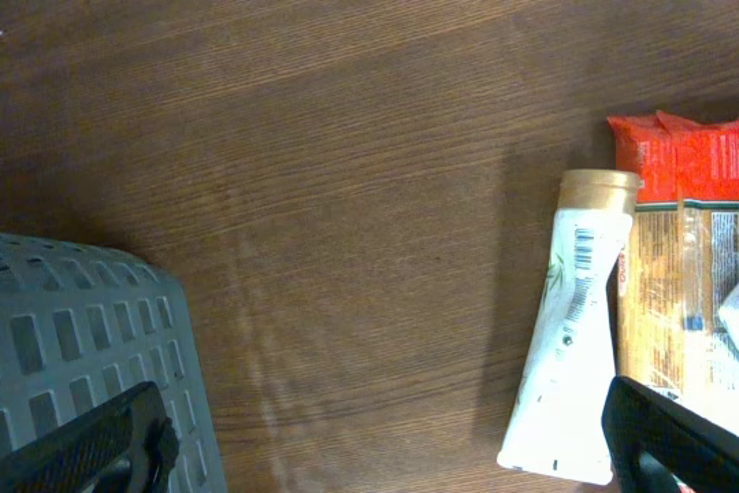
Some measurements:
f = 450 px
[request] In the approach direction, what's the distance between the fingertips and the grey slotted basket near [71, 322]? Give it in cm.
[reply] Something like 11.3 centimeters.
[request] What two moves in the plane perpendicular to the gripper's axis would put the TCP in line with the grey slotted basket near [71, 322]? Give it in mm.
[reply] Go 160 millimeters left and 60 millimeters down.
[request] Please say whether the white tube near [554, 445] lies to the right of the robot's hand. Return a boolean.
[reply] true
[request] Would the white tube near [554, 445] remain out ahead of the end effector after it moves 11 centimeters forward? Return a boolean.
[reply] true
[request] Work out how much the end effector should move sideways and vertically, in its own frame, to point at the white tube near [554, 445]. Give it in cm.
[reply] Move 11.7 centimeters right and 18.8 centimeters down.
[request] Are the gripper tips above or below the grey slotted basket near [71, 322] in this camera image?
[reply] In the camera image, the gripper tips are below the grey slotted basket near [71, 322].
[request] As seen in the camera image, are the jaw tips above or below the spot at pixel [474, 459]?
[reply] In the camera image, the jaw tips are above the spot at pixel [474, 459].
